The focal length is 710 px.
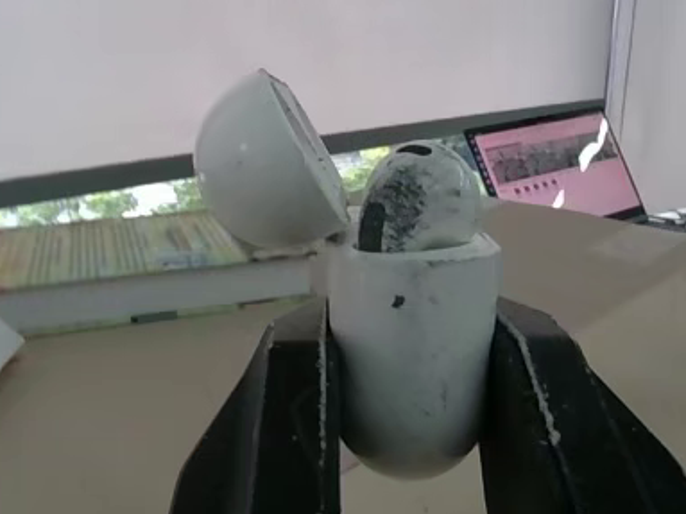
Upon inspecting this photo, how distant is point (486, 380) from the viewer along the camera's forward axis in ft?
0.272

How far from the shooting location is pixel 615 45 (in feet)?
4.247

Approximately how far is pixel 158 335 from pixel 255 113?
1.273ft

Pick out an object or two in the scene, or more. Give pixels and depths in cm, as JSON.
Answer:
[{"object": "rounded white plastic earbud case", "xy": [407, 368], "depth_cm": 7.7}]

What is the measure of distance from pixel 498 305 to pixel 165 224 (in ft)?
1.647

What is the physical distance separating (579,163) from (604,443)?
45.25 inches

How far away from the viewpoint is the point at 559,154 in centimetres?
112.3

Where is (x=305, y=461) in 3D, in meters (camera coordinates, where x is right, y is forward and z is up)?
(-0.003, 0.062, -0.018)

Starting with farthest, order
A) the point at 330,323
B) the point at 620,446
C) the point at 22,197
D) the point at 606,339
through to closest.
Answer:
1. the point at 22,197
2. the point at 606,339
3. the point at 330,323
4. the point at 620,446

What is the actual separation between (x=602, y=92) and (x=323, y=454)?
1398 mm

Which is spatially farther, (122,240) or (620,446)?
(122,240)

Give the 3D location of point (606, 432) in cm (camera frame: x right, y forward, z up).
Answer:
(2.5, 6.6, -1.7)

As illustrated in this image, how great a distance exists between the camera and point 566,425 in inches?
2.61

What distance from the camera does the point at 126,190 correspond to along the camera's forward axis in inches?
30.59

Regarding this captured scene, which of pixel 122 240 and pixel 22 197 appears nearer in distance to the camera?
pixel 122 240

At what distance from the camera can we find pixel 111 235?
53.6 centimetres

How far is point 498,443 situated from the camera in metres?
0.078

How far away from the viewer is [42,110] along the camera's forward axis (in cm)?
71.5
